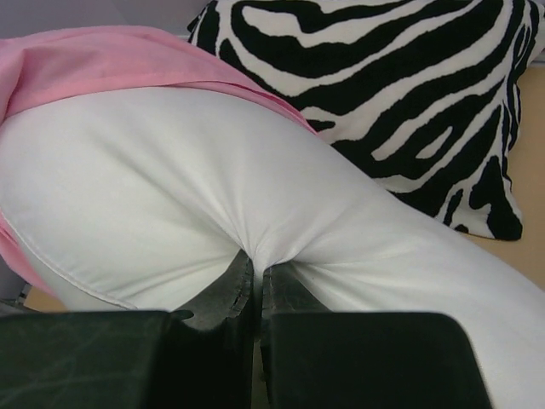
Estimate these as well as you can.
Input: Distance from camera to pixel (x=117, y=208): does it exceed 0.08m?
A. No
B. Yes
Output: B
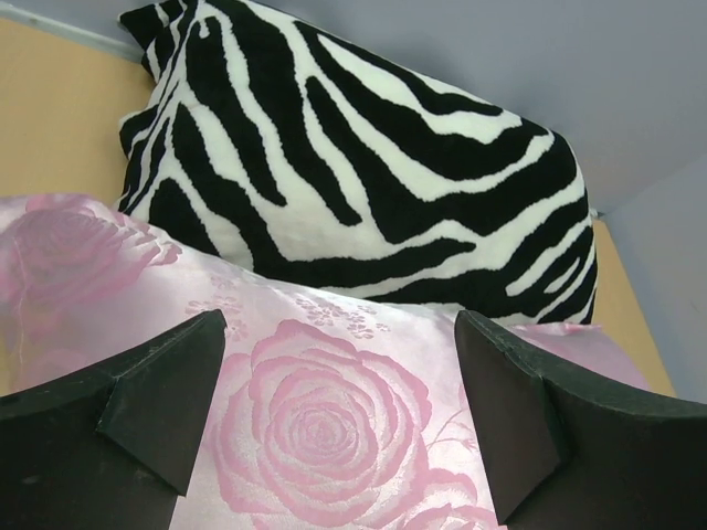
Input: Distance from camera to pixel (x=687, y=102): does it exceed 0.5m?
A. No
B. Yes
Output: B
